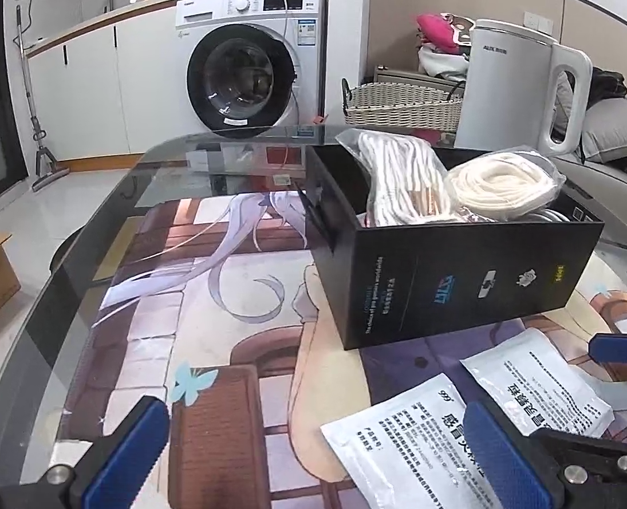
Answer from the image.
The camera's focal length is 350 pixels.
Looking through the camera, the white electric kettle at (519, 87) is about 38.5 cm away.
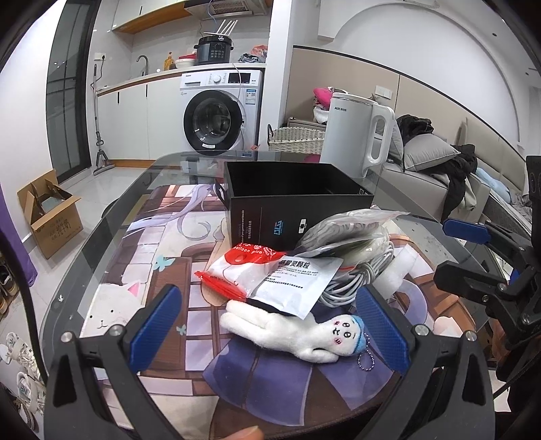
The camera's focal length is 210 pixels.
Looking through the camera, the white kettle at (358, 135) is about 46.7 cm away.
